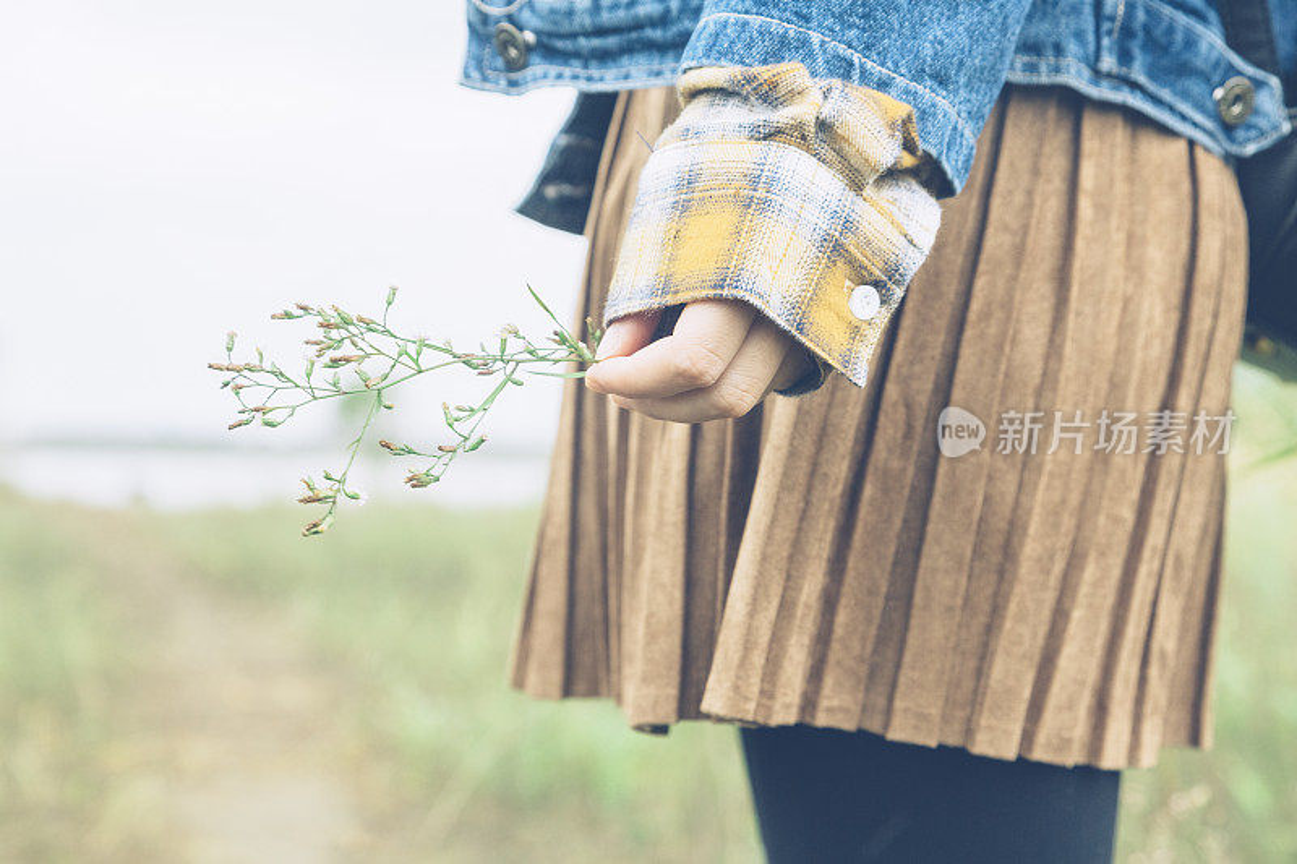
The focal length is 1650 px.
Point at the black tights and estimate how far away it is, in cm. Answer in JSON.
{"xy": [921, 801], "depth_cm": 83.9}
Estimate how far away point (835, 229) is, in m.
0.71
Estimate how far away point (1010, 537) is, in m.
0.82
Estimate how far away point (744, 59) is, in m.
0.73
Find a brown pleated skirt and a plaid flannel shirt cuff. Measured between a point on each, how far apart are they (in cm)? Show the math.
Brown pleated skirt: at (900, 521), depth: about 82.7 cm
Plaid flannel shirt cuff: at (782, 209), depth: about 70.6 cm
Gap across the image: about 15.6 cm
Depth gap = 82.7 - 70.6 = 12.1 cm
Straight-line distance = sqrt(gap across the image^2 + depth gap^2) = sqrt(15.6^2 + 12.1^2) = 19.7 cm
